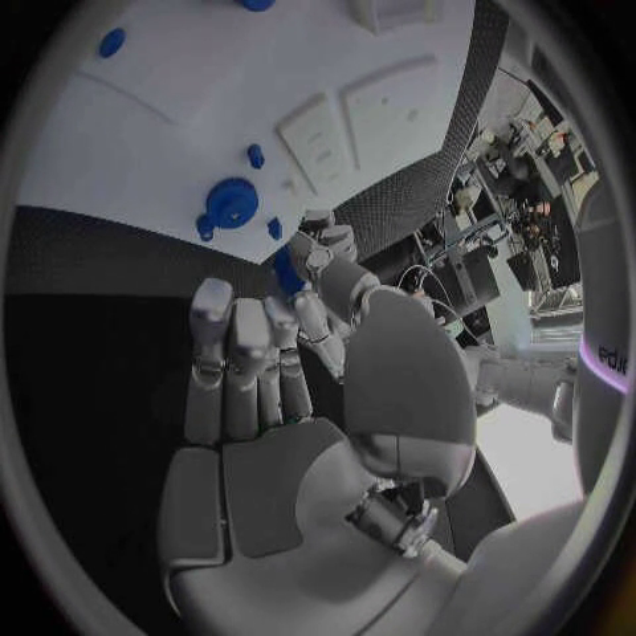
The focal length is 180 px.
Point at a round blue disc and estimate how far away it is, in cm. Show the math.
Pixel: (232, 204)
Endpoints: (231, 178), (231, 228)
Size in the image = 228 - 178 = 50 px
Real size: about 4.7 cm
Depth = focal length * real size / size in the image = 180 * 4.7 / 50 = 16.9 cm
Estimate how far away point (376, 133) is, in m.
0.16
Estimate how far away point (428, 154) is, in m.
0.21
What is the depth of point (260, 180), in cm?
17.4
